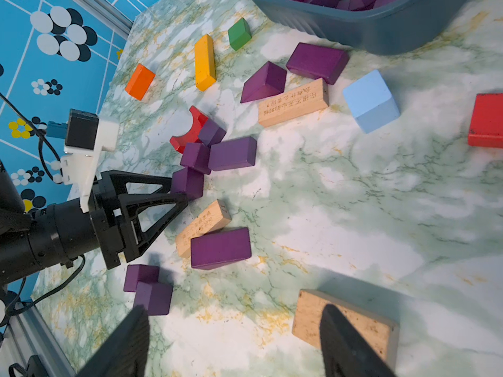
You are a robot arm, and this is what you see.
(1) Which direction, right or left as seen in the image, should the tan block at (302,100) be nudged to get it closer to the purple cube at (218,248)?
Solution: left
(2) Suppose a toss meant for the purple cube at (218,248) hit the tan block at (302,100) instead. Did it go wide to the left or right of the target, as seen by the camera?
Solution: right
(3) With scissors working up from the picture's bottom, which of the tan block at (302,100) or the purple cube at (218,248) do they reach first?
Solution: the purple cube
